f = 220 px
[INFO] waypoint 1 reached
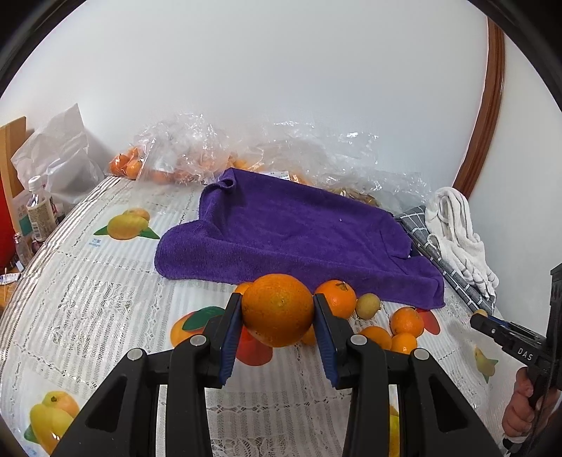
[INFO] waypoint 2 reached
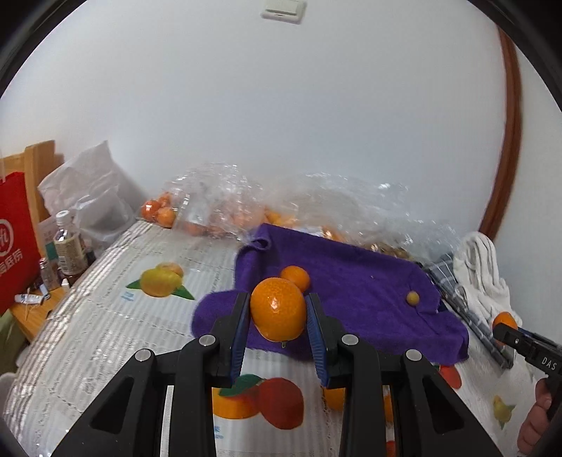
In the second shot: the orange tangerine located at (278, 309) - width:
1.1 inches
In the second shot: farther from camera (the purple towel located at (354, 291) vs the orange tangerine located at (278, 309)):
the purple towel
